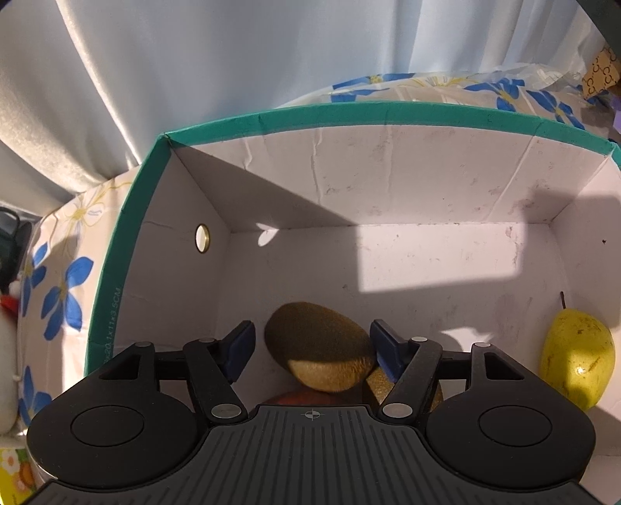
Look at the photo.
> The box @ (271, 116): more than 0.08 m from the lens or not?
yes
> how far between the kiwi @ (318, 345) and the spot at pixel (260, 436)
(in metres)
0.094 m
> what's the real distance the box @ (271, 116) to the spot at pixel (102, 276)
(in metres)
0.102 m
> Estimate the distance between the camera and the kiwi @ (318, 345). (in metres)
0.144 m
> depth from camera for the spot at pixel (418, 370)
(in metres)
0.079 m
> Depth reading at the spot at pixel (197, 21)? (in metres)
0.175 m
